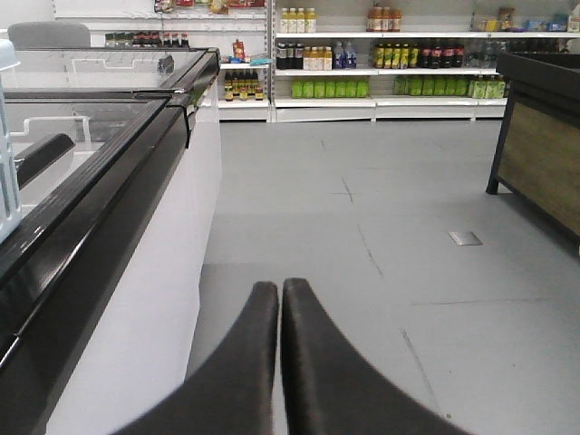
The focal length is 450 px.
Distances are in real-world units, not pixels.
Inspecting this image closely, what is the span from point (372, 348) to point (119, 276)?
1.156 meters

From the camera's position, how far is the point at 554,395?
1.269 metres

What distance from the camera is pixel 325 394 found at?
68mm

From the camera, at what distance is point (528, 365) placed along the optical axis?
53.96 inches

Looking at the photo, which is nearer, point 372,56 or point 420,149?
point 420,149

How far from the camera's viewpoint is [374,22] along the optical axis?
3819 mm

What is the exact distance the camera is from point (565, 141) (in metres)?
1.917

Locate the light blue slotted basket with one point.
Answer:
(7, 188)

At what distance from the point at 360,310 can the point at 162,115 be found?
43.35 inches

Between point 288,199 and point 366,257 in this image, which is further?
point 288,199

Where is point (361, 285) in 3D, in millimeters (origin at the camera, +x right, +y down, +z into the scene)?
(316, 342, 1725)

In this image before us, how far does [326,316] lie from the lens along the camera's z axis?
9.3 centimetres

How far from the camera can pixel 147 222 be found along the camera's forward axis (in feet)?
1.825

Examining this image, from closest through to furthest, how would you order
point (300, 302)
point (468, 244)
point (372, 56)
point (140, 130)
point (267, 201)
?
point (300, 302) < point (140, 130) < point (468, 244) < point (267, 201) < point (372, 56)

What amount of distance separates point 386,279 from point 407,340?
336 mm

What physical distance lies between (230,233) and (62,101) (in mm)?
1277

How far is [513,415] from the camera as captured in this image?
1.210 metres

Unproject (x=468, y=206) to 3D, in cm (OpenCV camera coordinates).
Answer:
(100.6, 4.6, 237.8)
